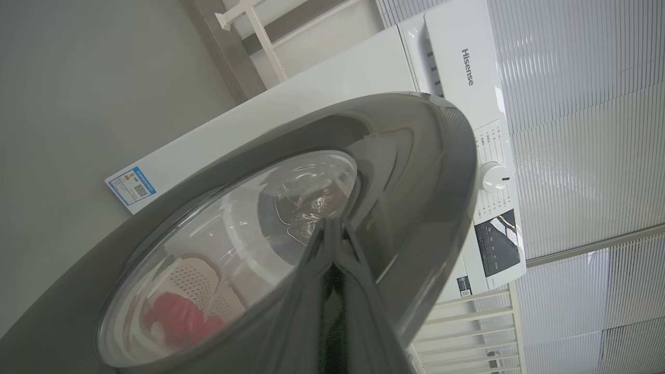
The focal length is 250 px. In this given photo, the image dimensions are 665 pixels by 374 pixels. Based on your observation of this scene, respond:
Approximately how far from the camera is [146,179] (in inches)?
18.71

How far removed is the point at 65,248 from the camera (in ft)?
1.522

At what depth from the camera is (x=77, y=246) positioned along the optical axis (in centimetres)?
47.8

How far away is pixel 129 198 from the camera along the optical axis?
1.638ft

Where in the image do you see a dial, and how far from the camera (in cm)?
[493, 176], 40.0 cm

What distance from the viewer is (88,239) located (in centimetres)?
49.5

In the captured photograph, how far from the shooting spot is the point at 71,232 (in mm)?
473

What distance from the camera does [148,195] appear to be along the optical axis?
49.1 centimetres

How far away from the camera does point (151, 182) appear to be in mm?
477
